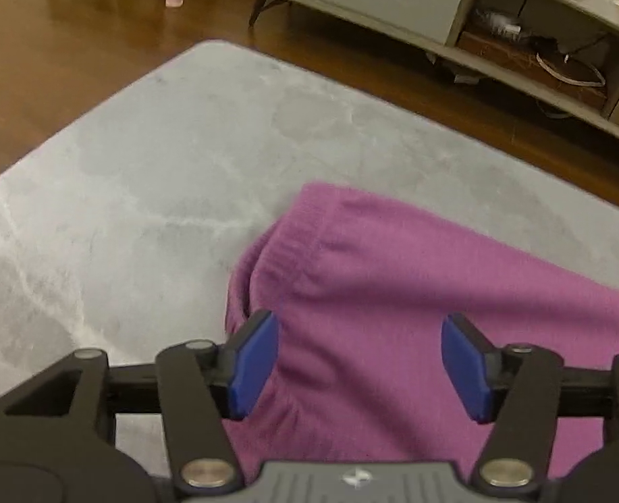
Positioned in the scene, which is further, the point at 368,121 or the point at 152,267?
the point at 368,121

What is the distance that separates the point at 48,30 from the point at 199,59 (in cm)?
121.9

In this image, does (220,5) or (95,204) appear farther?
(220,5)

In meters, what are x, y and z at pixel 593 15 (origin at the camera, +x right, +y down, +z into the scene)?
(0.690, -0.572, 0.989)

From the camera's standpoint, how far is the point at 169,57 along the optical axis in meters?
1.271

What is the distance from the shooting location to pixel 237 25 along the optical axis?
57.34 inches

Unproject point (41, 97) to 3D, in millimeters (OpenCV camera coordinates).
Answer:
(-676, -362, 1080)

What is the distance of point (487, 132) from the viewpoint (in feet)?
4.100

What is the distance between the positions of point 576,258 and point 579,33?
124.6 centimetres

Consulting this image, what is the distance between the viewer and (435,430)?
0.762 ft

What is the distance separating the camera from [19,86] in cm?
110.0

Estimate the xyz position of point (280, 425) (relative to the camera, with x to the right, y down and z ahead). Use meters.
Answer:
(-0.015, 0.082, 0.228)

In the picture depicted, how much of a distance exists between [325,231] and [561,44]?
1374 mm

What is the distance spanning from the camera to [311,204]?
31.4 cm

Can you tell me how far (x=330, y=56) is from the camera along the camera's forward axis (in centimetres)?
138.6

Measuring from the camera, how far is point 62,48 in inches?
49.03

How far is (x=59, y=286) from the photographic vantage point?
0.859ft

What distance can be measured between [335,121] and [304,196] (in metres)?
0.123

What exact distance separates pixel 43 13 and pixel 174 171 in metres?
1.501

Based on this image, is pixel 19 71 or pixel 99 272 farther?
pixel 19 71

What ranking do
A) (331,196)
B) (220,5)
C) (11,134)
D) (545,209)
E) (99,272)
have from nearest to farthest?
(99,272)
(331,196)
(545,209)
(11,134)
(220,5)

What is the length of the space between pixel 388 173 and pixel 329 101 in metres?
0.100

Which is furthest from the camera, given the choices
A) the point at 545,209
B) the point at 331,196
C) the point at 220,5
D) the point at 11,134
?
the point at 220,5
